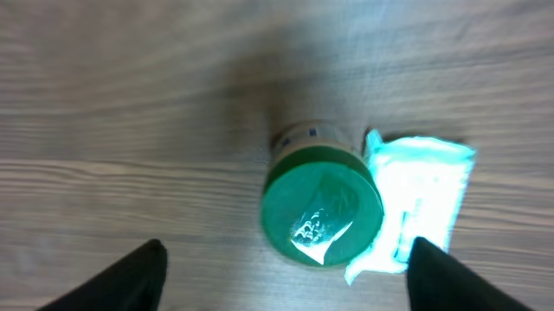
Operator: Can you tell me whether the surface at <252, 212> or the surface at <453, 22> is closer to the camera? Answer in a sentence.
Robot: Pretty sure it's the surface at <453, 22>.
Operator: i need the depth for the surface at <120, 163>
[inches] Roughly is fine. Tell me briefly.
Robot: Close to 9 inches.
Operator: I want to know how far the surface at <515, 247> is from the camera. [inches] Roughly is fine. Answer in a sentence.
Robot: I'd estimate 9 inches.
